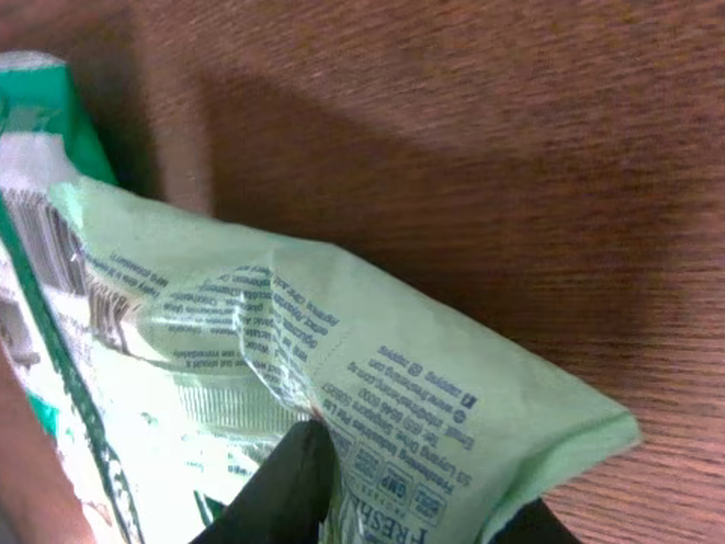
Question: Please report the distance between the lens and the point at (x=129, y=461). Measure in inches. A rough figure will do.
Answer: about 7 in

Question: Please report the distance between the lens and the point at (x=456, y=195). Measure in inches. A rough figure will do.
Answer: about 3 in

Question: Please report the distance between the lens and the point at (x=145, y=454). Measure in inches. A rough figure will do.
Answer: about 7 in

Question: Please report the distance between the lens and the point at (x=118, y=135). Measure in inches. A rough figure will do.
Answer: about 6 in

Question: Please report the distance between the lens and the point at (x=278, y=426). Measure in inches. A rough figure will do.
Answer: about 4 in

